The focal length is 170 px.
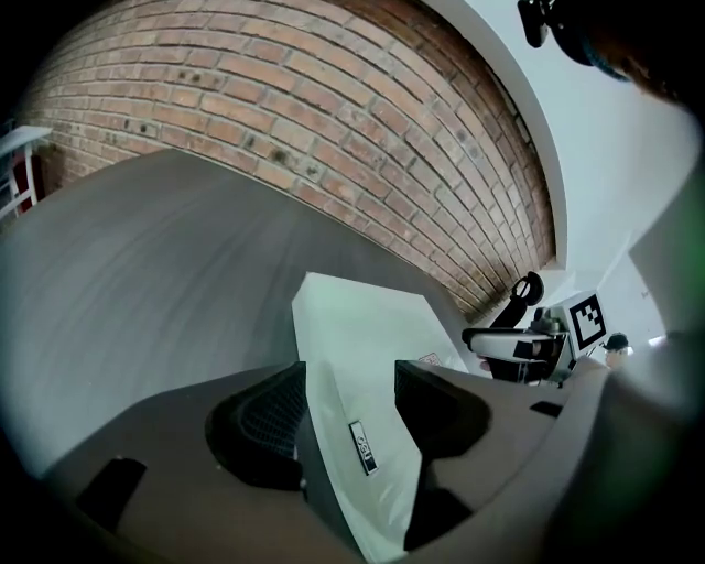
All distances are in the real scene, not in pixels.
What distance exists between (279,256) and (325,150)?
12.73 inches

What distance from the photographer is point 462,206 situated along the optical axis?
500mm

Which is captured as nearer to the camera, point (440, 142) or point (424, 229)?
point (440, 142)

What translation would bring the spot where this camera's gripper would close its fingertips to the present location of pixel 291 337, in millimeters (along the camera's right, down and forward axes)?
(-79, 10, 67)

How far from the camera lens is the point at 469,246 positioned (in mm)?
618

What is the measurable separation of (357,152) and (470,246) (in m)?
0.580

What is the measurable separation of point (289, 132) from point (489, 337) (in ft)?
1.861

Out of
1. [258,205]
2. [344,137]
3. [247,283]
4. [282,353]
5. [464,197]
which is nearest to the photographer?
[282,353]

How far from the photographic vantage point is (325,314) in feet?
0.497

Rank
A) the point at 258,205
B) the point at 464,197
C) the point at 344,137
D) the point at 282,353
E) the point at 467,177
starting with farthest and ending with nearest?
1. the point at 464,197
2. the point at 467,177
3. the point at 344,137
4. the point at 258,205
5. the point at 282,353

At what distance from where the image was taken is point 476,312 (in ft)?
3.239

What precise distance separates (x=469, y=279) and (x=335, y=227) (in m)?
0.727

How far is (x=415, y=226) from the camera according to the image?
0.540 meters

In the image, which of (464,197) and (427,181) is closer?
(427,181)

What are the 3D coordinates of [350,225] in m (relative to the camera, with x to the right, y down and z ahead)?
(-0.011, -0.181, 0.512)

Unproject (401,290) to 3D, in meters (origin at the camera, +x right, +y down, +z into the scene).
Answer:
(0.126, 0.022, 0.435)

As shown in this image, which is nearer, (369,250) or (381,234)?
(369,250)

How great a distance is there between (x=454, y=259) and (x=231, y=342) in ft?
2.552

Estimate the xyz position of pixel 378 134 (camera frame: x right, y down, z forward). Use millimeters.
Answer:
(63, -384, 347)

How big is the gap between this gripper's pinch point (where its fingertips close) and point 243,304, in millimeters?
147

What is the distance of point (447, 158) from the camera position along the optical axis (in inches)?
15.44

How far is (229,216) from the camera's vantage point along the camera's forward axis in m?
0.237

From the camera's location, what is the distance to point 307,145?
0.348 meters

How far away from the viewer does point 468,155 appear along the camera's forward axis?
1.261 feet

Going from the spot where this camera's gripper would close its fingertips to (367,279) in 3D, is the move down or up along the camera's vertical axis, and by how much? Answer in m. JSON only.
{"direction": "up", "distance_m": 0.060}

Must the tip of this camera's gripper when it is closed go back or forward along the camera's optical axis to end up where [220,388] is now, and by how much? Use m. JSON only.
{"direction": "back", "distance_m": 0.066}

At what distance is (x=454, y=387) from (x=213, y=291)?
0.726ft
